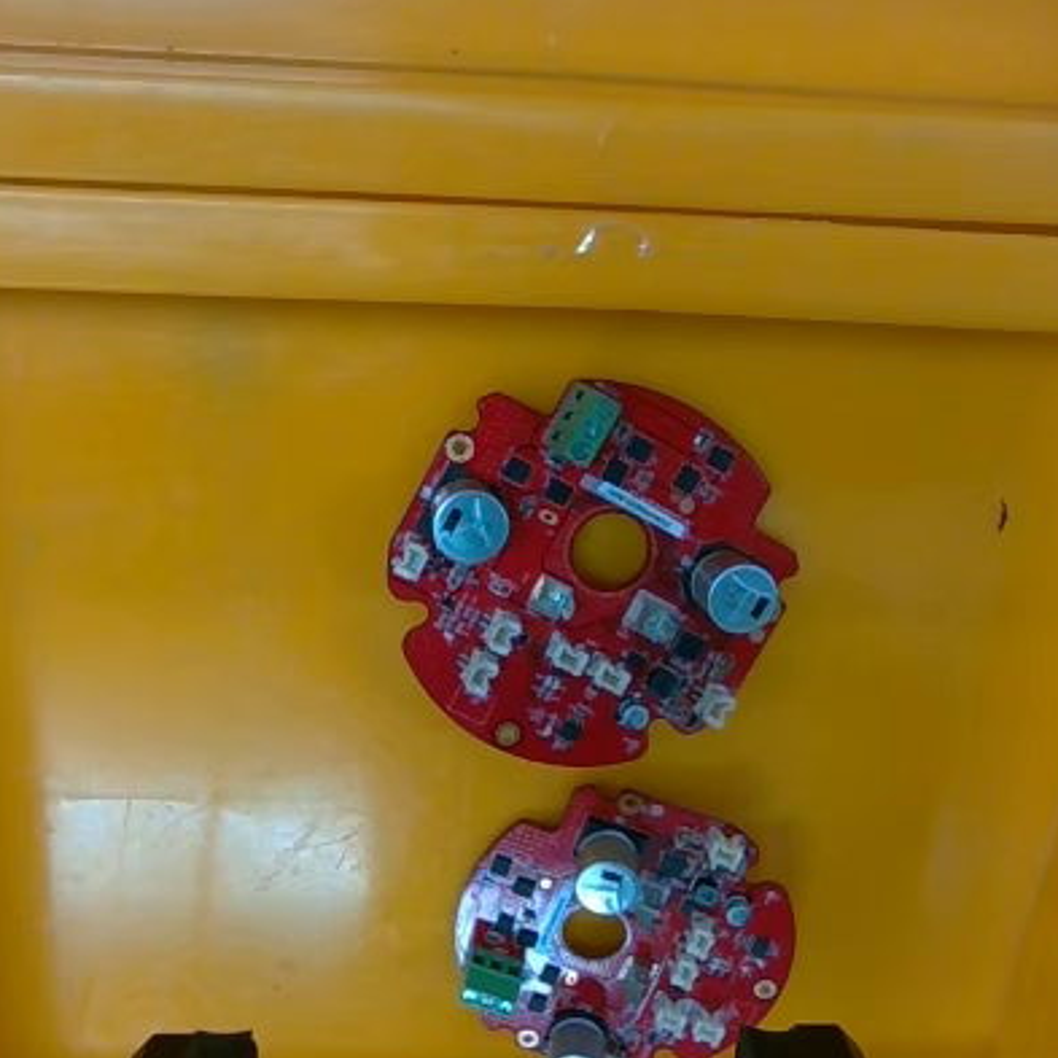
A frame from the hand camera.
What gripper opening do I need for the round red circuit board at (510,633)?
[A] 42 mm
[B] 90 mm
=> [B] 90 mm
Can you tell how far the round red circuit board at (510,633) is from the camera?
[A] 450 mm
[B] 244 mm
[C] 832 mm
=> [B] 244 mm
